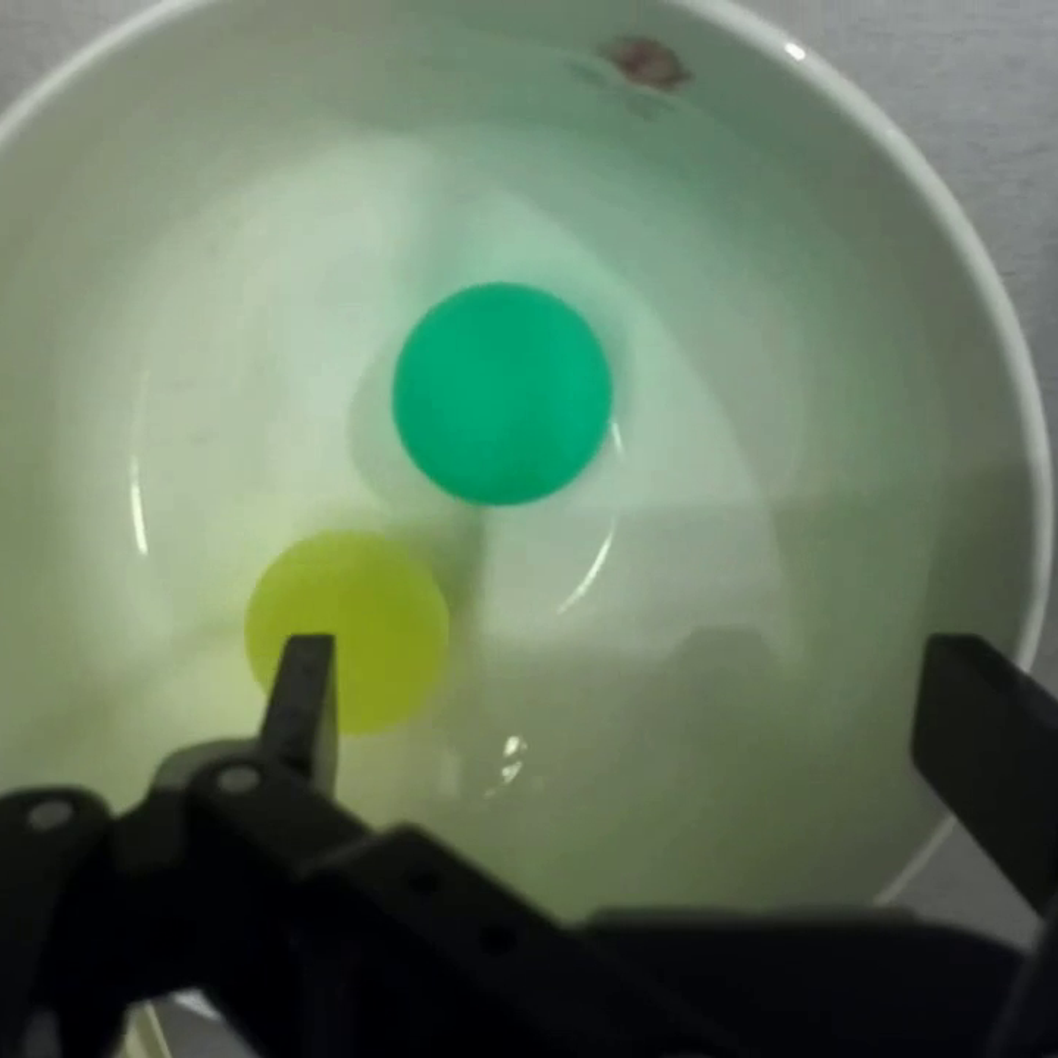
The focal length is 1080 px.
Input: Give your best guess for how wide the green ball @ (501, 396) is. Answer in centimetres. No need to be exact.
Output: ~4 cm
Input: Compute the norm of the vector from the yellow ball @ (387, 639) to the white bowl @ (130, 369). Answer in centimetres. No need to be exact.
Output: ~7 cm
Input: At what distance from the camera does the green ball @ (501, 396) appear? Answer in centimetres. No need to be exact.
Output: ~20 cm
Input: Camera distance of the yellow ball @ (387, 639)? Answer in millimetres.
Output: ~216 mm
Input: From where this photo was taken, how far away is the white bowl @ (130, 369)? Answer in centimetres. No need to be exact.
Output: ~21 cm
